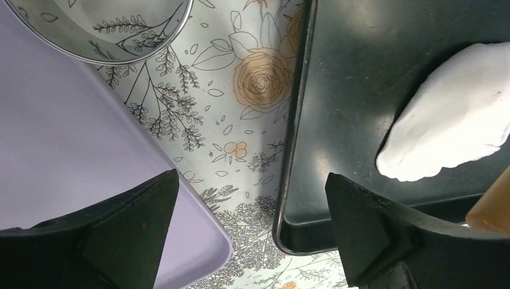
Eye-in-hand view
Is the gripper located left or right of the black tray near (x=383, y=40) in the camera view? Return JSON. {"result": "left"}
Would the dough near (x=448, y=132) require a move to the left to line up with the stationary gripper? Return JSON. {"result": true}
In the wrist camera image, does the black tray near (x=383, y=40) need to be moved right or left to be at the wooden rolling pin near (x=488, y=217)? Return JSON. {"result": "right"}
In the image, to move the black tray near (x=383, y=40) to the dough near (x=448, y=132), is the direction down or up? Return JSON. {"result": "down"}
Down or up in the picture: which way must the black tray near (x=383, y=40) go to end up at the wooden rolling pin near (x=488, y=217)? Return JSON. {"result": "down"}
